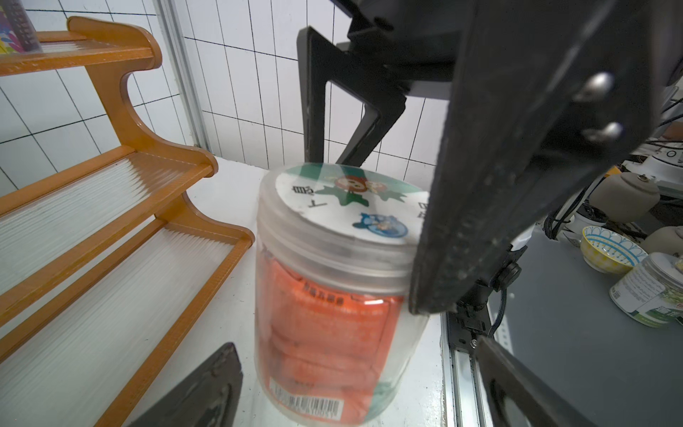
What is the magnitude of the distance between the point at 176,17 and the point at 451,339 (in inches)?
34.48

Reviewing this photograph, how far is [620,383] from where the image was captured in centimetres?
35.4

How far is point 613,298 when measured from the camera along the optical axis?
0.473 m

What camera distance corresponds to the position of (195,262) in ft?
1.325

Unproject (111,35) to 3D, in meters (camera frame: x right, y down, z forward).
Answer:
(-0.270, -0.186, 0.267)

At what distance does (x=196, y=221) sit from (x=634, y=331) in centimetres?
81.0

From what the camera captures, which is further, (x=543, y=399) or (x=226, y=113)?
(x=226, y=113)

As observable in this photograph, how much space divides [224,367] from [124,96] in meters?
0.392

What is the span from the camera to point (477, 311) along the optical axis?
404 mm

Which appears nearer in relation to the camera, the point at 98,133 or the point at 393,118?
the point at 393,118

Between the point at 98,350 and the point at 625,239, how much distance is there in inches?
38.10

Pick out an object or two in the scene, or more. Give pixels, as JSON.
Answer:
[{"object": "lid label", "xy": [347, 206]}]

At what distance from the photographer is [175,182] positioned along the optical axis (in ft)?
1.014

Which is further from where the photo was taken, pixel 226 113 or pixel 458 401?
pixel 226 113

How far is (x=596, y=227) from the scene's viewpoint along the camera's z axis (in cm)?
57.4

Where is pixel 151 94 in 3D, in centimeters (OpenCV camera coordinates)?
(-51.8, -28.7, 61.2)

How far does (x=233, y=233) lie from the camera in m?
0.435

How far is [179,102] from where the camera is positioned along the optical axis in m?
0.660
